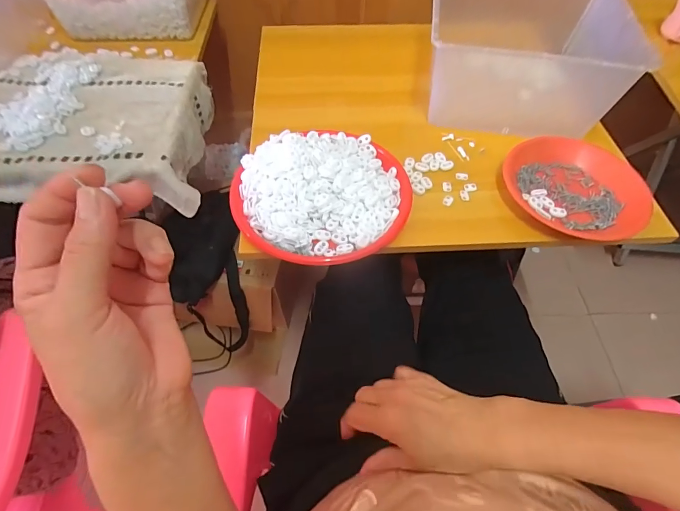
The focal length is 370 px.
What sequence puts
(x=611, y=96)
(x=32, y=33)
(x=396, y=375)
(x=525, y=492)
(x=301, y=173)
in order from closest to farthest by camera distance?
(x=525, y=492), (x=396, y=375), (x=301, y=173), (x=611, y=96), (x=32, y=33)

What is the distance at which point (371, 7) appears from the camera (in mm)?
918

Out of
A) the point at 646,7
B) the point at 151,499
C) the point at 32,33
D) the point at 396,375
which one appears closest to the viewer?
the point at 151,499

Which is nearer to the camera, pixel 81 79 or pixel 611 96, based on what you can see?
pixel 611 96

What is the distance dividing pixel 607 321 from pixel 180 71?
44.54 inches

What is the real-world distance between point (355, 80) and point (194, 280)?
1.588 feet

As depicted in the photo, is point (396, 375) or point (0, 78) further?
point (0, 78)

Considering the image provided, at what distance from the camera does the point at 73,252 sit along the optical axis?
0.166 meters

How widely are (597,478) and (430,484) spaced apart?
11.5cm

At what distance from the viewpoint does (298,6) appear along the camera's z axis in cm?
91.2

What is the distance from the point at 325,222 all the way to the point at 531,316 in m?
0.764

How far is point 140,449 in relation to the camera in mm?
187

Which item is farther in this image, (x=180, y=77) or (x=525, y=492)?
(x=180, y=77)

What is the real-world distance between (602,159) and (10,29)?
102.7cm

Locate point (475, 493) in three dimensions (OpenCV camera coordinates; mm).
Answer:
(102, 179, 282)

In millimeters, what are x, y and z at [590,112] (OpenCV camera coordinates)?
(390, -222, 583)

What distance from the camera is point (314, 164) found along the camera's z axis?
0.502 m

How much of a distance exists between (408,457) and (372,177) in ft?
1.119

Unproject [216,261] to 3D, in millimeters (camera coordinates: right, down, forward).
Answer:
(-249, 13, 753)

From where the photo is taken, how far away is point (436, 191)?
1.779 ft

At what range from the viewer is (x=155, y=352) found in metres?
0.197

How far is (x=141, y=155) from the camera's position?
1.837ft

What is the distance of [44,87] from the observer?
2.057ft
